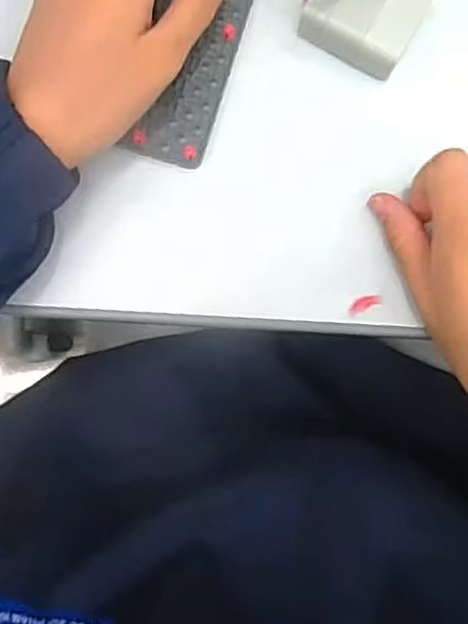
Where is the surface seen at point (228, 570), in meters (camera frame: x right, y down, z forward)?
(-0.002, 0.116, 0.300)

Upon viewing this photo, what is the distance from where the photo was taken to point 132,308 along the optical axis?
0.316 metres

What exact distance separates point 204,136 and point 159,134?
22 mm

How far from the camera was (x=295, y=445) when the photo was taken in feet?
1.227

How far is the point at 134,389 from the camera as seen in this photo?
1.403ft

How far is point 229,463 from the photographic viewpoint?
1.142 ft

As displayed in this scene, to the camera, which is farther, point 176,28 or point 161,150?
point 161,150

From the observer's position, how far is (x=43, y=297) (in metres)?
0.301

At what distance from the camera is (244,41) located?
1.002ft

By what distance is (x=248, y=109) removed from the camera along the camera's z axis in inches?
12.13

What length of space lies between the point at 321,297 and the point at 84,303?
0.386 feet

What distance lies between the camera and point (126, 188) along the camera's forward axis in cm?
30.0

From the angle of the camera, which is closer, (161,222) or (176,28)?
(176,28)

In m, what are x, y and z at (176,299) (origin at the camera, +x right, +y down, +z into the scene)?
(-0.029, -0.008, 0.320)

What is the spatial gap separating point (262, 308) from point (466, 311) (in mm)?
103

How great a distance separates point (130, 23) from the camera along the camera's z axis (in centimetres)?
25.3

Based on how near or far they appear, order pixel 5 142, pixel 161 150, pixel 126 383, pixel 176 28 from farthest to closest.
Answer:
pixel 126 383, pixel 161 150, pixel 176 28, pixel 5 142

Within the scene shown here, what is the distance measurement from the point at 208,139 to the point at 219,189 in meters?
0.025

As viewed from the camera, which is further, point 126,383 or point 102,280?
point 126,383

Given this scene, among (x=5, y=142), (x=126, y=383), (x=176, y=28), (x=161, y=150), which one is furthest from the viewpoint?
(x=126, y=383)

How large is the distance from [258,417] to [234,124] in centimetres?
18.5

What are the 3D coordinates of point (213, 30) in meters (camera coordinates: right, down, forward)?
(-0.010, -0.140, 0.301)
